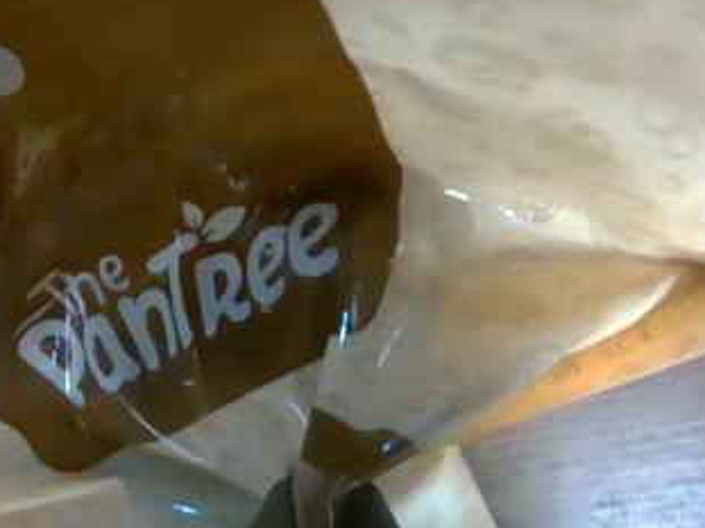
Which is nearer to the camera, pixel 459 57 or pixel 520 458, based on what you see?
pixel 459 57

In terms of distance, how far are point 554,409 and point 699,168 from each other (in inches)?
1.84

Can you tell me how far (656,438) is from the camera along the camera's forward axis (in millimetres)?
131

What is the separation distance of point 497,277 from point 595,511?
0.159 feet

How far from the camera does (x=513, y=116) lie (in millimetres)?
114

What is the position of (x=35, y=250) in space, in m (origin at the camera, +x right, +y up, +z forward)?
(-0.053, 0.002, 0.120)

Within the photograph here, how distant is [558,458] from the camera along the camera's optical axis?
13.2 centimetres

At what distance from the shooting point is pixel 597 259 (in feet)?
0.396

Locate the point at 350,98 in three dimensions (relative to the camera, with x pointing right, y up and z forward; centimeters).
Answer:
(0.0, 2.6, 11.4)

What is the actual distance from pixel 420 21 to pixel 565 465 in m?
0.080

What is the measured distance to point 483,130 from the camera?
4.53 inches

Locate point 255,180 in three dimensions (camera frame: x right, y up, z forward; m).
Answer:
(-0.016, 0.013, 0.117)

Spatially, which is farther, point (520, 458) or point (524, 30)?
point (520, 458)

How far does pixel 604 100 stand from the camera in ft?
0.374

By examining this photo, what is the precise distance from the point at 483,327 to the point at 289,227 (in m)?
0.035

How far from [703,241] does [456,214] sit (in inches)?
1.61

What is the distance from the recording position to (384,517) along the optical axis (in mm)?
81

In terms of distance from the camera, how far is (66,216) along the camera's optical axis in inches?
4.70

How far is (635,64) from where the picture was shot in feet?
0.373

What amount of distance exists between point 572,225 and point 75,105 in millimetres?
82
